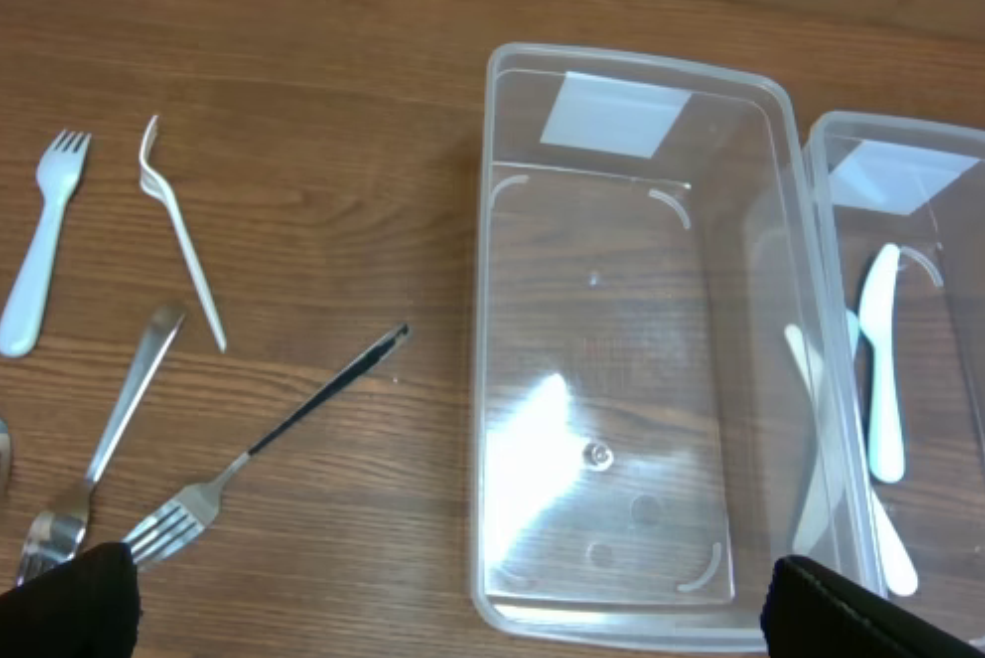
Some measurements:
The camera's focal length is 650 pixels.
**Question:** After spinning the image a full circle, would the metal fork at (185, 515) lie right or left of centre?
**Answer:** Left.

**Question:** To approach the thin white plastic fork at (155, 185), should a gripper at the image's centre head left or right in the picture?
**Answer:** Left.

